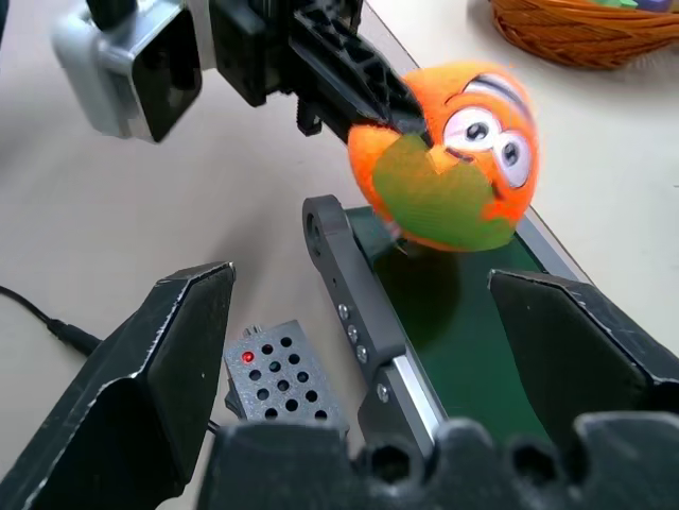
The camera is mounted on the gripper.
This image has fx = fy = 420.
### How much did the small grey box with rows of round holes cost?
Can't tell from the photo.

### How far away does the point at (353,368) sit from the point where this was shot?
Approximately 8.6 inches.

### depth from camera for the spot at (446,160)
Approximately 5.5 inches.

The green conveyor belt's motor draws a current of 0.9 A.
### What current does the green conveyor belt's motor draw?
The conveyor belt's motor draws 0.9 A.

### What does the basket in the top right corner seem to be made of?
Woven wicker

### Is the separation between the point at (601,389) and the camera under 1 inch?
No.

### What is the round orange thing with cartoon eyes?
It looks like a soft plush toy with a cartoon face.

